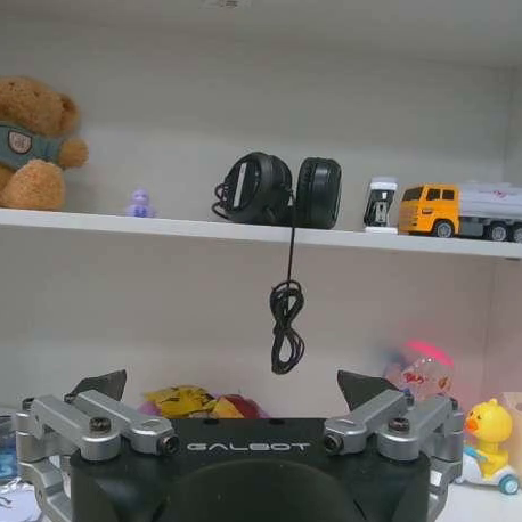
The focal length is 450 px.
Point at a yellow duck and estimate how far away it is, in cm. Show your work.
Position in the image: (488, 422)
Opposite edges: (481, 404), (504, 466)
Size in pixels = sqrt((504 - 481)**2 + (466 - 404)**2) = 66 px
Real size ~ 8.8 cm
Depth = focal length * real size / size in pixels = 450 * 8.8 / 66 = 60.0 cm
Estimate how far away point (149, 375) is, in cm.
78.1
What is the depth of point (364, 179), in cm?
79.0
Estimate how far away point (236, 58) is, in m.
0.753
